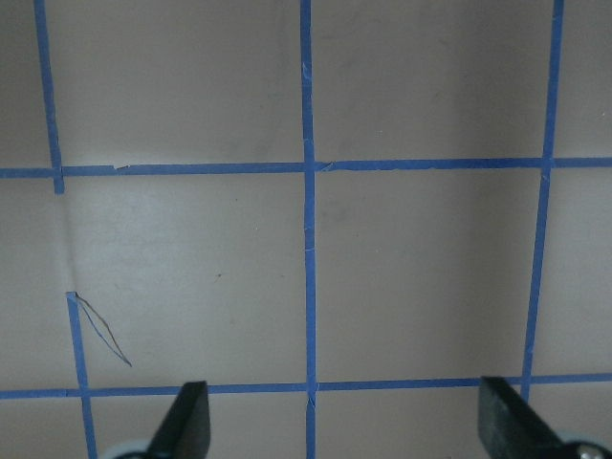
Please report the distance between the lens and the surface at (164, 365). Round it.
About 48 centimetres
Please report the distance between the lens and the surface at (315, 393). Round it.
About 49 centimetres
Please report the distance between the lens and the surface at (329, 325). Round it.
About 47 centimetres
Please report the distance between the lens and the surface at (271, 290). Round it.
About 46 centimetres
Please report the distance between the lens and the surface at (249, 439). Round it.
About 50 centimetres
